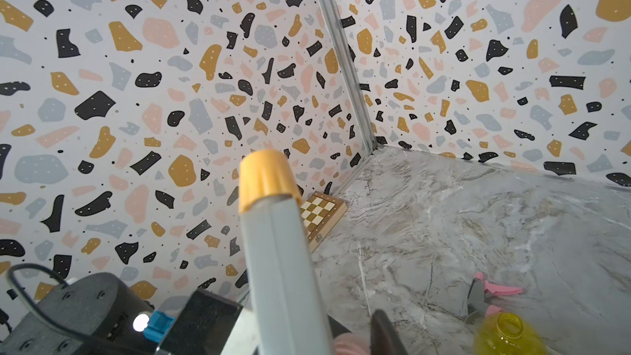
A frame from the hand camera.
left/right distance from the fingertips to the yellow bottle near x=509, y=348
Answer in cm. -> Right by 21.2 cm.
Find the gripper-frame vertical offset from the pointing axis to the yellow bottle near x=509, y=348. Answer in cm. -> Down by 23.3 cm.
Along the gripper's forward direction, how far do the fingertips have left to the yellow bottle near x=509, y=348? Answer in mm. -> 141 mm.
